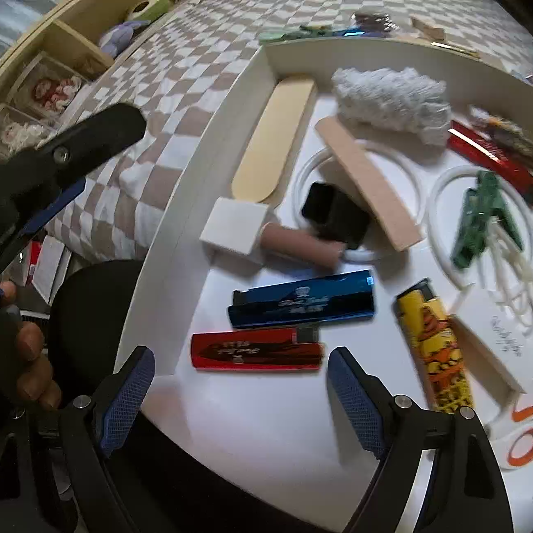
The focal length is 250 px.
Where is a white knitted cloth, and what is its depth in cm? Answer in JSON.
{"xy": [391, 103], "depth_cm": 11.0}
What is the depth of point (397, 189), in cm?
13.4
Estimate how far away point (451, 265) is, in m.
0.108
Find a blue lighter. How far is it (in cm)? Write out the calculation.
Pixel: (301, 299)
Opposite edges: (299, 280), (303, 324)
Apparent size = sqrt((303 - 299)**2 + (324 - 280)**2) = 44 px
Physical size ~ 2.5 cm
Distance from the camera = focal length * physical size / apparent size = 250 * 2.5 / 44 = 14.2 cm
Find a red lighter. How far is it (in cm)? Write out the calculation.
Pixel: (256, 351)
Opposite edges: (256, 329), (257, 371)
Apparent size = sqrt((257 - 256)**2 + (371 - 329)**2) = 42 px
Physical size ~ 2.6 cm
Distance from the camera = focal length * physical size / apparent size = 250 * 2.6 / 42 = 15.5 cm
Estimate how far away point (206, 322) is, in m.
0.180
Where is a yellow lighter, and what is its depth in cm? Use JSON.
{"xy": [433, 348], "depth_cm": 10.1}
